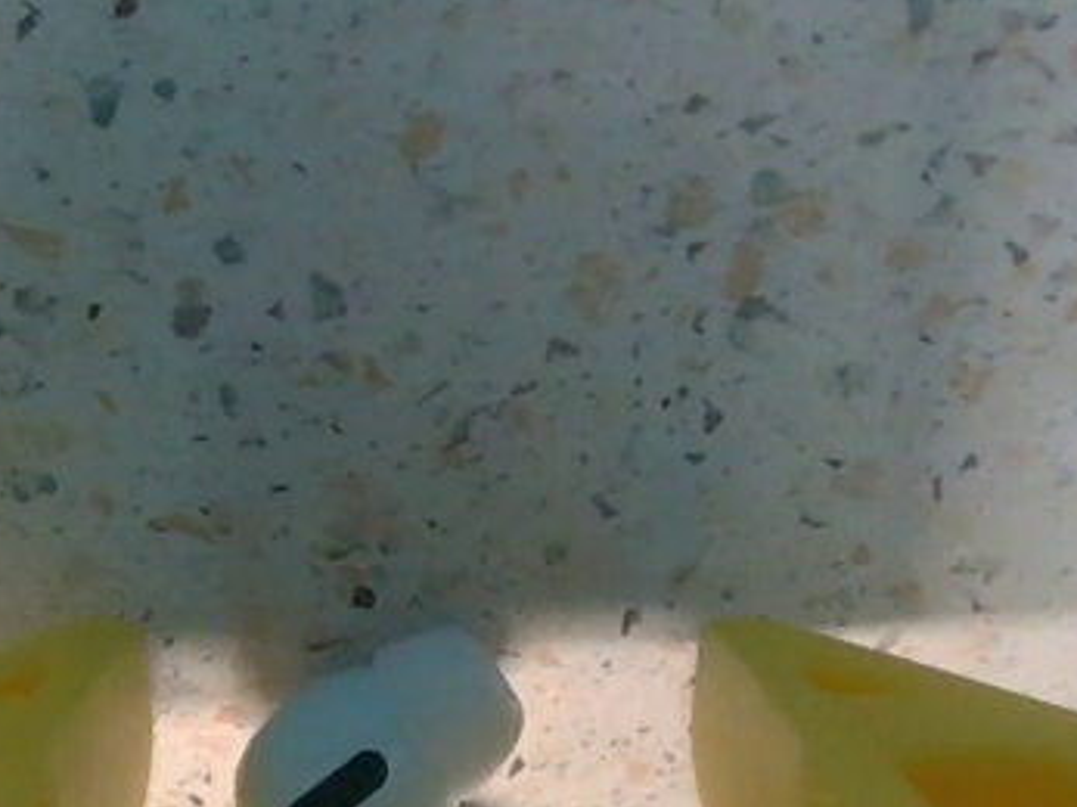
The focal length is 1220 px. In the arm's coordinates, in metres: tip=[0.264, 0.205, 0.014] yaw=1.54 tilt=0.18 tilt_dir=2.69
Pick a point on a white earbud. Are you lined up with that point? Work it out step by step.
White earbud: at (358, 774)
Where the gripper would land: (419, 676)
Gap right in the image ≈ -0.005 m
Gap up in the image ≈ -0.005 m
Image right, in the arm's axes = (cos(yaw), sin(yaw)) = (cos(1.54), sin(1.54)) = (0.031, 1.000)
Image up, in the arm's axes = (-sin(yaw), cos(yaw)) = (-1.000, 0.031)
Move = gap right × image right + gap up × image up = -0.005 × (0.031, 1.000) + (-0.005) × (-1.000, 0.031) = (0.005, -0.005) m
Target = tip + move = (0.264, 0.205) + (0.005, -0.005) = (0.269, 0.200) m
Length of the move = √(0.005² + (-0.005)²) = 0.007 m
Lined up (within 0.02 m)? 0.007 < 0.02, so yes
